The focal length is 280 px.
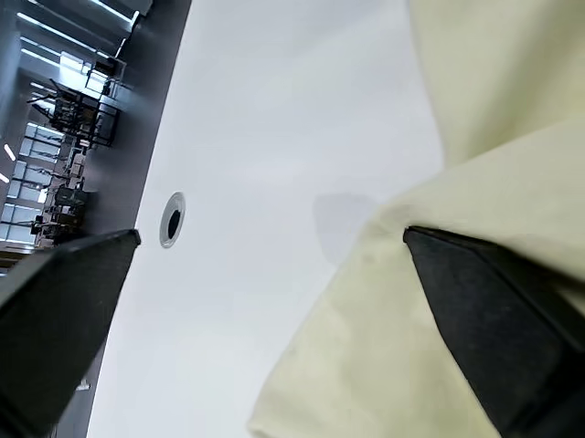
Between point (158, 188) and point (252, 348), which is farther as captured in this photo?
point (158, 188)

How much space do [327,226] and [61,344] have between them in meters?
0.11

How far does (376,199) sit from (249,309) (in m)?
0.11

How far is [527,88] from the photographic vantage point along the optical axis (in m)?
0.09

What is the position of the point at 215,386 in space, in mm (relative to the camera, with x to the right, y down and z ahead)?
(-54, 110, 194)

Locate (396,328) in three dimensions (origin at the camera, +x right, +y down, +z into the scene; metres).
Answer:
(0.038, 0.036, 0.100)

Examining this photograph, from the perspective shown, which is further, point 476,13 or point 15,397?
point 476,13

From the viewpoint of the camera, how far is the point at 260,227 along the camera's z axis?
0.20 meters

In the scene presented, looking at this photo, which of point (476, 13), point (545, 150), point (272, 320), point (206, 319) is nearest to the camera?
point (545, 150)

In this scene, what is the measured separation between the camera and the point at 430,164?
0.339ft

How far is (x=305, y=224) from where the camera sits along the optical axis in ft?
0.53

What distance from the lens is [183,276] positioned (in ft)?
0.93

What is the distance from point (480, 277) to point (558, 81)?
0.07m

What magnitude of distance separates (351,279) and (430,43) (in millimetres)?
109

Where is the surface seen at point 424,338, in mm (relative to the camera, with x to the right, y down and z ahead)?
(44, 36, 92)

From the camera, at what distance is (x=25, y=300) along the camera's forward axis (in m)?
0.05

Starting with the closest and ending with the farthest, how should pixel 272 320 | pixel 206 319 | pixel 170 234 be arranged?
pixel 272 320, pixel 206 319, pixel 170 234

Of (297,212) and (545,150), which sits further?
(297,212)

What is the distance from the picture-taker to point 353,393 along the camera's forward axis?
0.11 metres

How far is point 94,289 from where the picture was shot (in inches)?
2.87

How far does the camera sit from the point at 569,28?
8.3 cm

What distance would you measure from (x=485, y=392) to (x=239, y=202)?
0.20 metres
